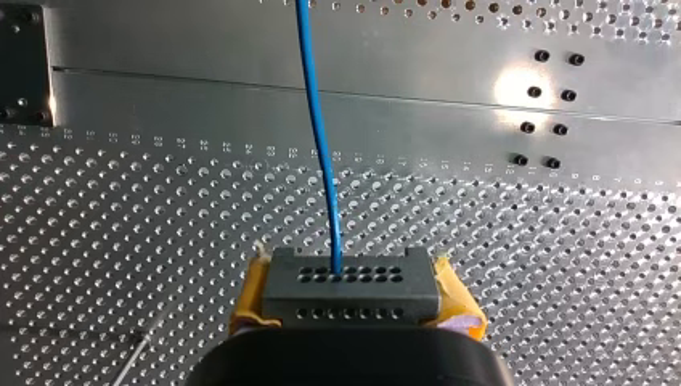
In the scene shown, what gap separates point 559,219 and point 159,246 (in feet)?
1.254

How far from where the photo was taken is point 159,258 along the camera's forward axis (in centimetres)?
46.8

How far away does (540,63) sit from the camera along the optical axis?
0.416m

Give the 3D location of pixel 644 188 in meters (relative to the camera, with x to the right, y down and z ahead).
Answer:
(0.281, -0.016, 0.451)

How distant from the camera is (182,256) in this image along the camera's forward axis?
468mm

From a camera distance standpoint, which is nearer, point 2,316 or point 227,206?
point 227,206

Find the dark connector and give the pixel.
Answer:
(350, 280)

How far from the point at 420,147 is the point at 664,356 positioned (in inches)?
13.69

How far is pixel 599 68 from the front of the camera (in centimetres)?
41.8

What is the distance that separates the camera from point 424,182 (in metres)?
0.447

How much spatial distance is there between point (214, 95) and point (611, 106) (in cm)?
34.8

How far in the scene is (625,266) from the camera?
0.475m

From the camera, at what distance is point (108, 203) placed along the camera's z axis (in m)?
0.451

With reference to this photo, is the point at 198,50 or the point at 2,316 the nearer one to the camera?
the point at 198,50

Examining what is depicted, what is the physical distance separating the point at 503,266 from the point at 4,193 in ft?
1.562

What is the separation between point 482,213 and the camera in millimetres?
459

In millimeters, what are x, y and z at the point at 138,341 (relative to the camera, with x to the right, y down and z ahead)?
(-208, 138, 496)

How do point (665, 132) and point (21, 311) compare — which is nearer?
point (665, 132)
